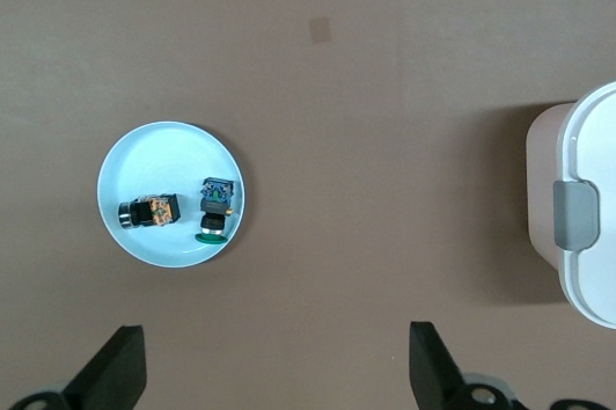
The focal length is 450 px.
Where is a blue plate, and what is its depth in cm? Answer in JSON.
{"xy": [166, 152], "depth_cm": 56.5}
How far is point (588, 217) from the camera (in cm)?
40.5
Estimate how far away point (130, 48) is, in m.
0.555
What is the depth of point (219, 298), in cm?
58.9
